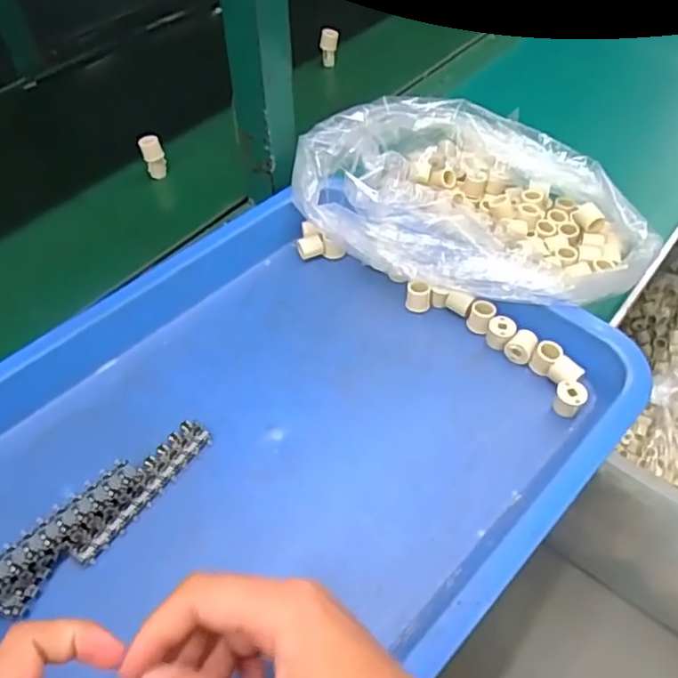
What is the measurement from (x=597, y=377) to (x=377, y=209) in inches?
8.19

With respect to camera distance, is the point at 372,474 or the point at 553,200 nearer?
the point at 372,474

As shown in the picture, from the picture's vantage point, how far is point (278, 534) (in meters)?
0.389

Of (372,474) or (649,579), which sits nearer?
(372,474)

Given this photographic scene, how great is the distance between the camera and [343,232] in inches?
19.72

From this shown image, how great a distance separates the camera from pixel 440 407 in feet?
1.456

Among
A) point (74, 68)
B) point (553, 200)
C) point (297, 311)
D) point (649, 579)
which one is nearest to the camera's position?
point (297, 311)

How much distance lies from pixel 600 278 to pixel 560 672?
32.39 inches

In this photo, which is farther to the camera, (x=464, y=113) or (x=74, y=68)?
(x=74, y=68)

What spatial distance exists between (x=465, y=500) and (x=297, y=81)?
0.625m

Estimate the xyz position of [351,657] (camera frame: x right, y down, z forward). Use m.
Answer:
(0.005, 0.119, 0.229)

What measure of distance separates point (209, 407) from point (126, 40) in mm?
680

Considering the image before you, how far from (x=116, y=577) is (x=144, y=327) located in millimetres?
193

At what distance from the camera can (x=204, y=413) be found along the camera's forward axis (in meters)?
0.431

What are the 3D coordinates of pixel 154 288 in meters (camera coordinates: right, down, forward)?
(-0.145, -0.039, 0.479)

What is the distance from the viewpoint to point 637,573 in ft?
3.292

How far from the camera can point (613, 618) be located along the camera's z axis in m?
1.031

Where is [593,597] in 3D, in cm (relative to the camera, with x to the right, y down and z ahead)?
(43.2, 43.8, 103.4)

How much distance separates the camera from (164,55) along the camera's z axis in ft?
3.006

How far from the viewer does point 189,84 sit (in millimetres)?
959

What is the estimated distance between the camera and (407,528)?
0.386 m

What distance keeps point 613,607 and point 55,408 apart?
979 mm

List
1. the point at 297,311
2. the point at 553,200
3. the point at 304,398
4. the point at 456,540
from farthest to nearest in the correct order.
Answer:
the point at 553,200 > the point at 297,311 > the point at 304,398 > the point at 456,540
